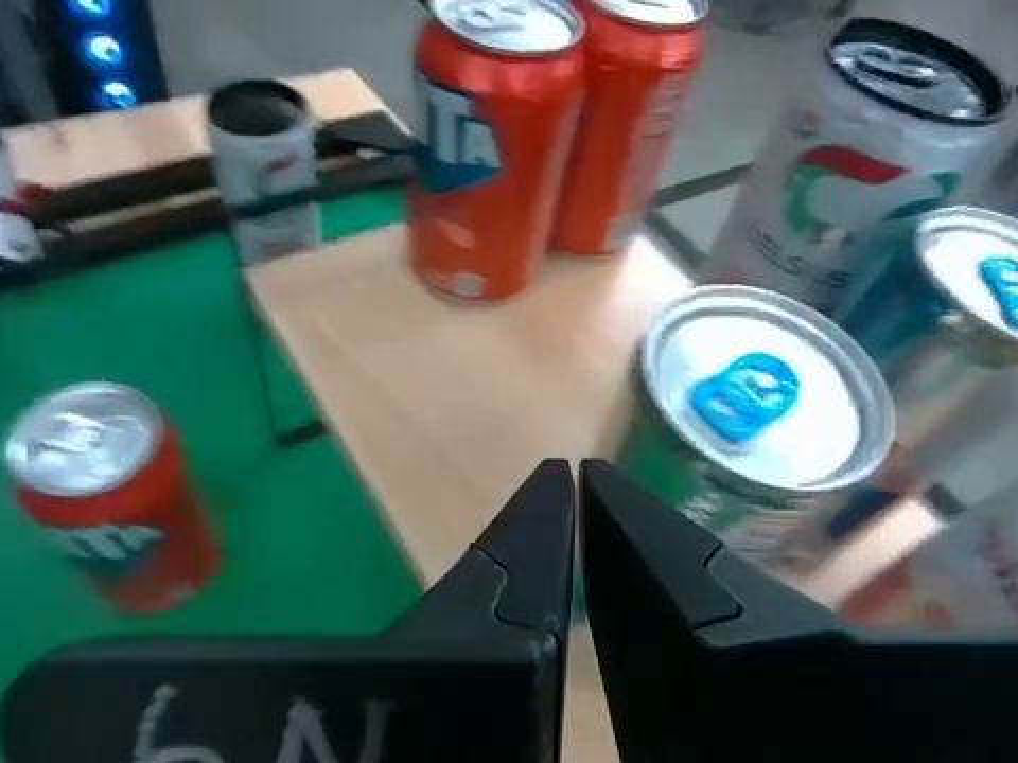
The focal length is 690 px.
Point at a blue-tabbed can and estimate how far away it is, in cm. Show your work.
Location: (764, 433)
Opposite edges: (642, 339), (855, 486)
Size in pixels = √((855 - 642)² + (486 - 339)²) = 259 px
True size ≈ 5.3 cm
Depth = focal length · true size / size in pixels = 690 · 5.3 / 259 = 14.1 cm
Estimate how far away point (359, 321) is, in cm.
30.5
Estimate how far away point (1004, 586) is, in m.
0.165
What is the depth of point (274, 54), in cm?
219.9
